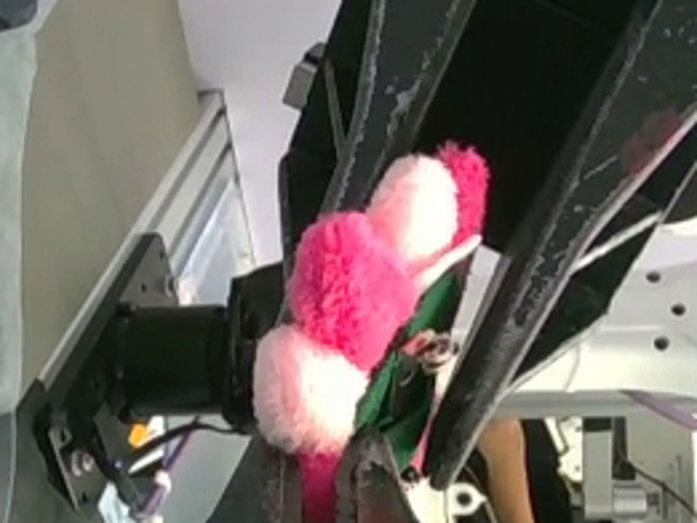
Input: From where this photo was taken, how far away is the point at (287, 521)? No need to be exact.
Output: around 105 mm
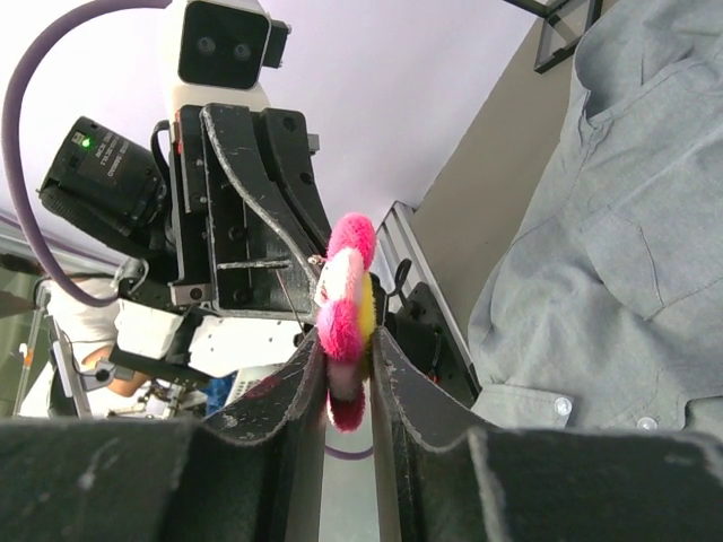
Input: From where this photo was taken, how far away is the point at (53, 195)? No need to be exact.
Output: around 251 mm
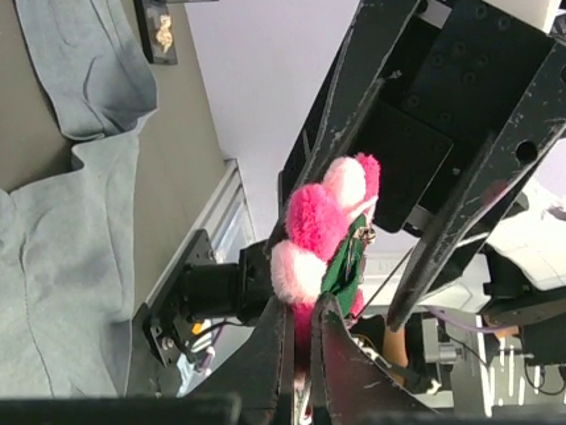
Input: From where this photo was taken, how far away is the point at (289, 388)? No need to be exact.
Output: around 81 mm
